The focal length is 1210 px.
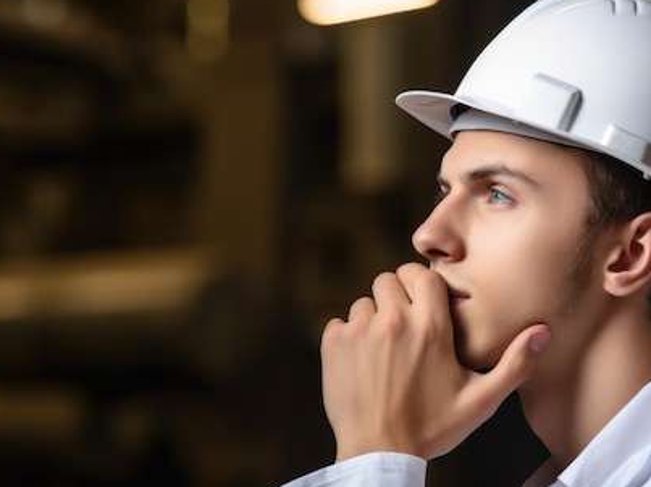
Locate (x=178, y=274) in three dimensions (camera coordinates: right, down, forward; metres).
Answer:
(-0.63, 0.13, 5.21)

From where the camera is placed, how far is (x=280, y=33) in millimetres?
5370

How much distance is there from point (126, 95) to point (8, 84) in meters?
2.01

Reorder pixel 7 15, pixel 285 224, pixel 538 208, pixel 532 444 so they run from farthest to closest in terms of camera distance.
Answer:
pixel 7 15
pixel 285 224
pixel 532 444
pixel 538 208

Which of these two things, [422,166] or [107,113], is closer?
[422,166]

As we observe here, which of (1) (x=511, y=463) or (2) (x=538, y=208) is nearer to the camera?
(2) (x=538, y=208)

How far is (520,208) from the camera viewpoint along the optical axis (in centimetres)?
159

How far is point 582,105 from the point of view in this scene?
5.25 ft

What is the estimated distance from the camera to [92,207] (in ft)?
28.3

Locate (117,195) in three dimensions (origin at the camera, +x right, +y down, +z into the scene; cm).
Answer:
(-145, -33, 852)

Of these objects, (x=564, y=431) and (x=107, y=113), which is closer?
(x=564, y=431)

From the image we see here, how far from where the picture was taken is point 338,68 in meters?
6.67

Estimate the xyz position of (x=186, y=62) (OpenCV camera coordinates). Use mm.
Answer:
(-925, -1212, 8118)

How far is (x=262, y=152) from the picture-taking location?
17.8 feet

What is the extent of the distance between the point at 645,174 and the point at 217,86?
4131 mm

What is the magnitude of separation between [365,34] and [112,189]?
3122 millimetres

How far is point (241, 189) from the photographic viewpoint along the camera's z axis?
18.0ft

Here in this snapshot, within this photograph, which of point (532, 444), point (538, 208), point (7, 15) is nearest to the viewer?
point (538, 208)

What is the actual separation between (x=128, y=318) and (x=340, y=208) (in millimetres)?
1214

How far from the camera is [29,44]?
22.8 ft

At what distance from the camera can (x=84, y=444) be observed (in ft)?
18.4

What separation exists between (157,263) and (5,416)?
4.07 ft

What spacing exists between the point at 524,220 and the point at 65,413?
448cm
